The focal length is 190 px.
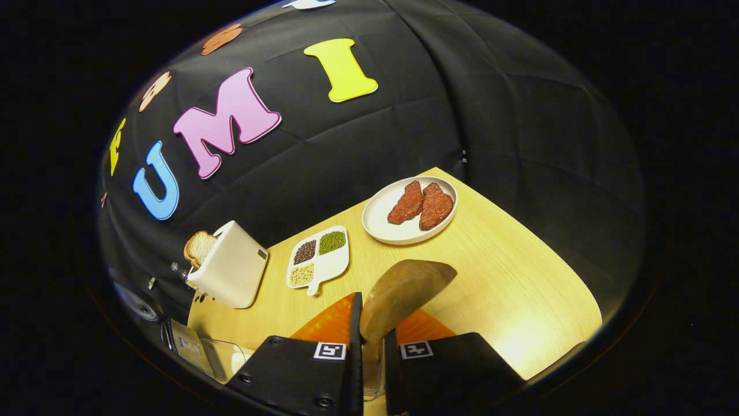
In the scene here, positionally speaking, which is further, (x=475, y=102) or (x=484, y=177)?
(x=484, y=177)

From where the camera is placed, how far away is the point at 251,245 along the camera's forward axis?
16.36 inches

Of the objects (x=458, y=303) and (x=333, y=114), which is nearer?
(x=458, y=303)

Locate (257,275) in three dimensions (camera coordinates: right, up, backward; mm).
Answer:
(-287, -180, -380)

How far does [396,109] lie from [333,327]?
0.628 m

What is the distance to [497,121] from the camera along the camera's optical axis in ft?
1.449

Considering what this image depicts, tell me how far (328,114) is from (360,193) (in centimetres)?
31.0

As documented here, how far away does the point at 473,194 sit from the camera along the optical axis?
33.5 centimetres

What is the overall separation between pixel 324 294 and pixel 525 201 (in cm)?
74.8

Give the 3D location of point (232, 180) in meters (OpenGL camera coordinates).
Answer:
(-0.434, 0.114, -0.458)

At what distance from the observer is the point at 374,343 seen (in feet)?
0.246

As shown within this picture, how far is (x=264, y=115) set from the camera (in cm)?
40.1

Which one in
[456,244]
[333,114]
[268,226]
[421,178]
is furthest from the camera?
[268,226]

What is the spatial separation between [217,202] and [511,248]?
2.550ft

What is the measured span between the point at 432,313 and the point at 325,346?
188 millimetres

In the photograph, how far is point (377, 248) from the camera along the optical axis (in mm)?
338

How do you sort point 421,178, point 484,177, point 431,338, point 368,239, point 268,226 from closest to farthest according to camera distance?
point 431,338, point 368,239, point 421,178, point 268,226, point 484,177

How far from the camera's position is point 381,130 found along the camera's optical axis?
533 mm

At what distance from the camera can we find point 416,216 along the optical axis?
1.164 ft

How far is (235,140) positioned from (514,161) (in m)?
0.919

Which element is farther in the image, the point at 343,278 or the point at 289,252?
the point at 289,252

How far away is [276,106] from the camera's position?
401mm

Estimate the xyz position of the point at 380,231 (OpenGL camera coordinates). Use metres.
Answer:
(0.020, -0.042, -0.350)
